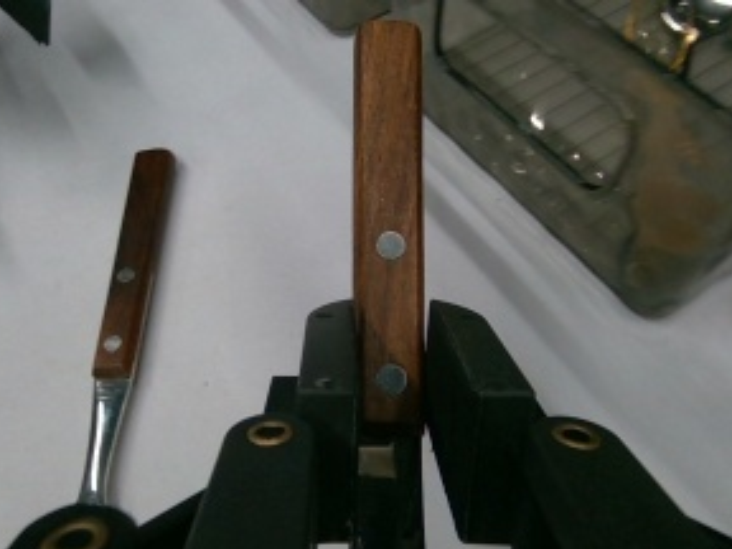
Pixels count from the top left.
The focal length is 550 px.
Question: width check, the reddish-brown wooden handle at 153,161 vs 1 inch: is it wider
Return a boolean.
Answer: false

